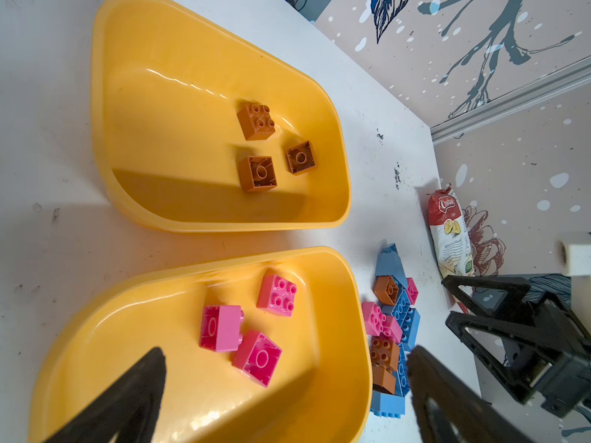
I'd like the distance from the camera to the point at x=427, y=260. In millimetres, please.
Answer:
around 579 millimetres
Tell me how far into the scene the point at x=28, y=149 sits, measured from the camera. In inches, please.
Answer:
around 6.2 inches
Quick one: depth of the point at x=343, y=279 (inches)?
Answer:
around 10.6 inches
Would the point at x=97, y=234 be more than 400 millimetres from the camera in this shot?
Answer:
nope
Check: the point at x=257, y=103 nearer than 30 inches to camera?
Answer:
yep
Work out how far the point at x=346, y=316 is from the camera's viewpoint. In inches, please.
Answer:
around 10.7 inches
